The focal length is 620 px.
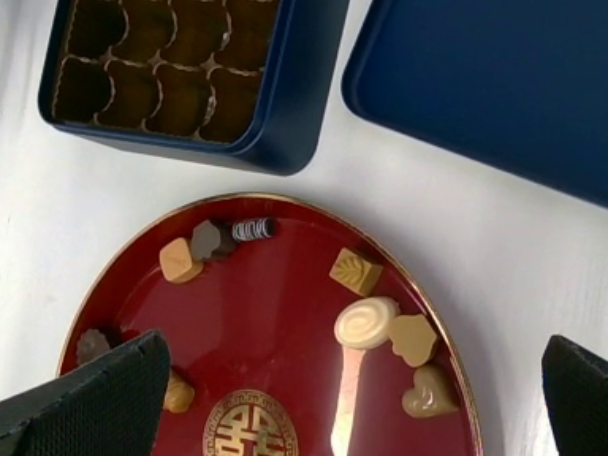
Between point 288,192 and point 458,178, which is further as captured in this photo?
point 288,192

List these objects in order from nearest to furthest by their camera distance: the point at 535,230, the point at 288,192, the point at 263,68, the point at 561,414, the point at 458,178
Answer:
1. the point at 561,414
2. the point at 535,230
3. the point at 458,178
4. the point at 263,68
5. the point at 288,192

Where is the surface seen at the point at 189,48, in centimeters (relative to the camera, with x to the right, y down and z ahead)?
(-6.9, -10.9, 39.6)

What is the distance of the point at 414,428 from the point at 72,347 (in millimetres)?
243

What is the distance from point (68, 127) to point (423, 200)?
23.2cm

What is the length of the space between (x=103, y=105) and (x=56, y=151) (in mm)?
88

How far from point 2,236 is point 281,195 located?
0.287m

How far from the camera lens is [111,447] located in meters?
0.117

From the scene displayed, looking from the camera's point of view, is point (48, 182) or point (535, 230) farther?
point (48, 182)

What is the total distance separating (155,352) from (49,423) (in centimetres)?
4.7

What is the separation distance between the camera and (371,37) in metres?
0.370

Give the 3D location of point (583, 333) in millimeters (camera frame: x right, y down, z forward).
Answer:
(135, 51, 284)

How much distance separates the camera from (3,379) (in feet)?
1.653

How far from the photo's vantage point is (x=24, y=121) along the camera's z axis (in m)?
0.533

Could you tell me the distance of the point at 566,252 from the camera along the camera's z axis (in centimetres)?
29.5

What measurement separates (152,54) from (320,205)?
0.151m

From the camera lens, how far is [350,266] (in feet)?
1.102

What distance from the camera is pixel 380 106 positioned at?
36.1 centimetres

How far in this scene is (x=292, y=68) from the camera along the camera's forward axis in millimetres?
344

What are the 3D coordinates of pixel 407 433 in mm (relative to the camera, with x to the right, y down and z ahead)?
(55, 108, 317)

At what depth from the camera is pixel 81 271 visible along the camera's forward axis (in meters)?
0.474

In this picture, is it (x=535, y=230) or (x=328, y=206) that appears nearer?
(x=535, y=230)

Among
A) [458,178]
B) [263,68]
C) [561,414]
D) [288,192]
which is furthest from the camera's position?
[288,192]
